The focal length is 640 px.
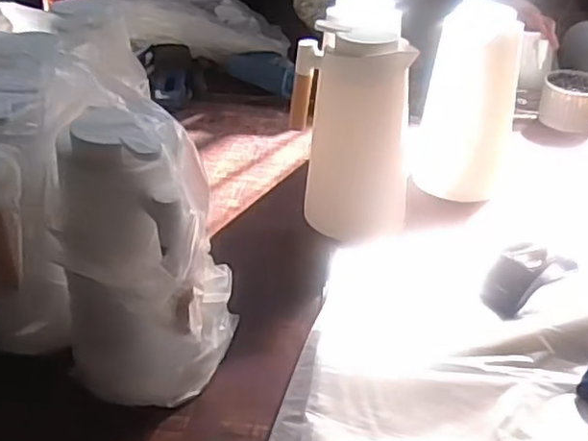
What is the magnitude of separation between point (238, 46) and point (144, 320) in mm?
998

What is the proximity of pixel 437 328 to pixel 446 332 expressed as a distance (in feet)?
0.038

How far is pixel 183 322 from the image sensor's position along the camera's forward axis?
0.501m

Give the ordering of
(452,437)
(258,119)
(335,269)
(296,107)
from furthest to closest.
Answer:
(258,119), (296,107), (335,269), (452,437)

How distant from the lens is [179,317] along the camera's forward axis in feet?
1.640

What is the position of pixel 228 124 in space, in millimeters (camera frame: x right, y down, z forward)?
(-110, -161, 1077)

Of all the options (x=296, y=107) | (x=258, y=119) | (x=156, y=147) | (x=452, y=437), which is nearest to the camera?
(x=156, y=147)

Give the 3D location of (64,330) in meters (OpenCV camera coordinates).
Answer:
(-0.218, 0.105, 0.621)

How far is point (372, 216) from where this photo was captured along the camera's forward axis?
802 mm

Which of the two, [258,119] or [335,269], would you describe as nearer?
[335,269]

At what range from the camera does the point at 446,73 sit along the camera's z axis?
861 millimetres

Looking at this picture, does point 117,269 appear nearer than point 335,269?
Yes

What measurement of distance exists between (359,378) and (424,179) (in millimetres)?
397

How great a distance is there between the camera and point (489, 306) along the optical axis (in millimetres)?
713

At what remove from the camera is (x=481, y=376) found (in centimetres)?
60.1

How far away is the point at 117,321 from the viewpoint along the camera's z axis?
52.6 cm

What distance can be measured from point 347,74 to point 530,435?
42.7 cm

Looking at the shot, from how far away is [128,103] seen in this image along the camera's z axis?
517mm

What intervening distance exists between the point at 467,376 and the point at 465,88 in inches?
16.43

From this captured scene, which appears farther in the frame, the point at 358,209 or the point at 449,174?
the point at 449,174

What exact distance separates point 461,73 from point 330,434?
20.78 inches

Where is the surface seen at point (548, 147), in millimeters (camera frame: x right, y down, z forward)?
(420, -121, 1049)

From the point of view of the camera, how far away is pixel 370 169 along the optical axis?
2.569 feet
